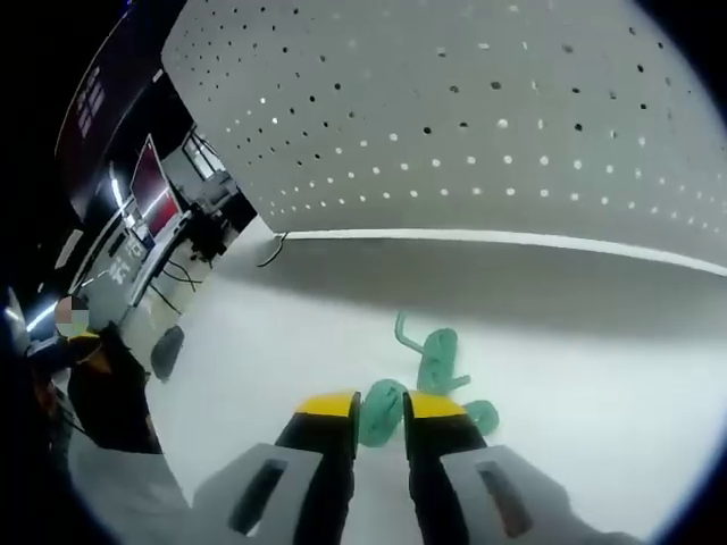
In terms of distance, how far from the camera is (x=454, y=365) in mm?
136

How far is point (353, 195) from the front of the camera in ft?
0.702

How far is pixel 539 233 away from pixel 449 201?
0.078 metres

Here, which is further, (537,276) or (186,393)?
(186,393)

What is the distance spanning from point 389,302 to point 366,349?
0.136 ft

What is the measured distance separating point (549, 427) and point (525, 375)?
3.7 centimetres

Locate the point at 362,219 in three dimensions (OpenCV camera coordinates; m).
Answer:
(-0.015, -0.060, 0.236)

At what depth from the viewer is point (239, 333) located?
9.40 inches

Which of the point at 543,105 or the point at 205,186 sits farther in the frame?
the point at 205,186

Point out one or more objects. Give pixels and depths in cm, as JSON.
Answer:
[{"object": "upright pegboard", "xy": [477, 114], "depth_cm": 11.2}, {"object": "green hook assembly", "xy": [437, 361], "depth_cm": 13.6}]

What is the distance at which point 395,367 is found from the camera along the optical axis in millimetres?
151

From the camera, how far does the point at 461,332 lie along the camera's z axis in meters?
0.149

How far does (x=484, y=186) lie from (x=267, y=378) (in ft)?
0.769

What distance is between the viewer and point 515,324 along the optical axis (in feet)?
0.448

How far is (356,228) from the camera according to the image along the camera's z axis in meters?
0.253

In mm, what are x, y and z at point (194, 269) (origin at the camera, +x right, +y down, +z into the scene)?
(-2890, -148, 2990)

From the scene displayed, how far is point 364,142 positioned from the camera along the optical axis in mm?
163

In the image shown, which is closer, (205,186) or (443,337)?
(443,337)
